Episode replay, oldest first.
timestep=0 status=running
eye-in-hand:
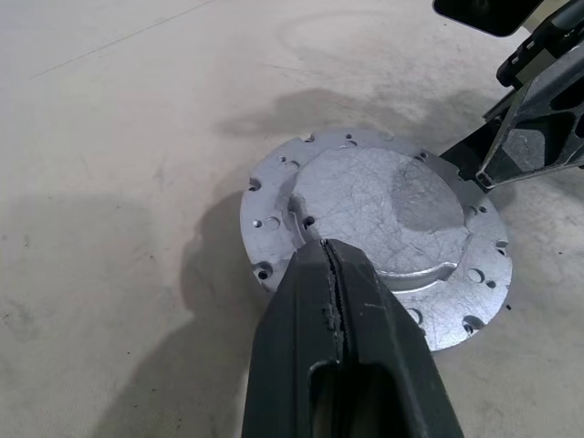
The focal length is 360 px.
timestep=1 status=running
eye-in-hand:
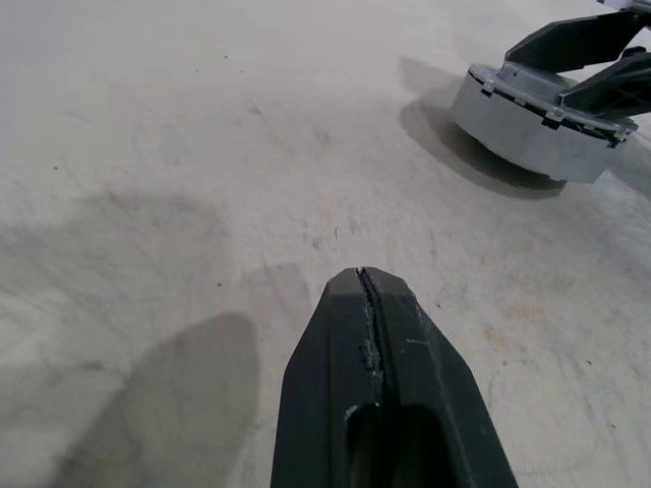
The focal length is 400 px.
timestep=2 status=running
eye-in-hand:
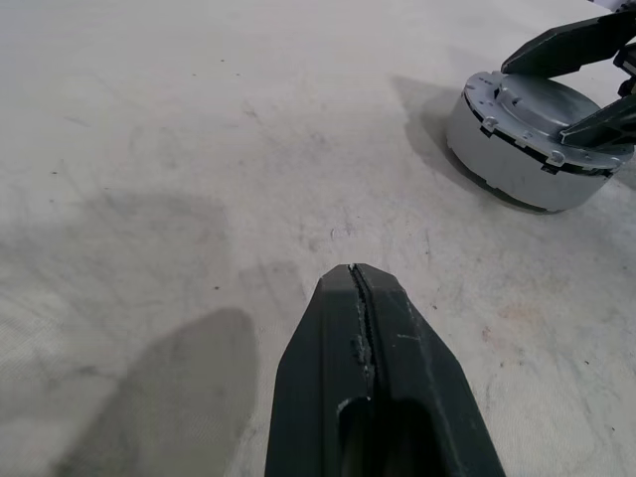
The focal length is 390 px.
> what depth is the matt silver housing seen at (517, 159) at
19 cm
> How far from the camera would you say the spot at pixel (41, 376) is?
10 cm
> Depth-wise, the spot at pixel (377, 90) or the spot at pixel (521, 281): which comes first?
the spot at pixel (521, 281)
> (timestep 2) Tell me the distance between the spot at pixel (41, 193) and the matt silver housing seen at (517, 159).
21 cm
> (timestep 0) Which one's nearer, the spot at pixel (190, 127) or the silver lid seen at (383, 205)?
the silver lid seen at (383, 205)
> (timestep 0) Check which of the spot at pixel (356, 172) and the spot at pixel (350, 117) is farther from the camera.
the spot at pixel (350, 117)
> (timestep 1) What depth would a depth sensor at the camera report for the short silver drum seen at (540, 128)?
19 cm
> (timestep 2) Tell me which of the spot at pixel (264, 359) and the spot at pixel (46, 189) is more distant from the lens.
the spot at pixel (46, 189)
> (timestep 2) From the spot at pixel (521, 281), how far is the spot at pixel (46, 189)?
20 cm
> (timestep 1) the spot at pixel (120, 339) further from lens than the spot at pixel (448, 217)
no
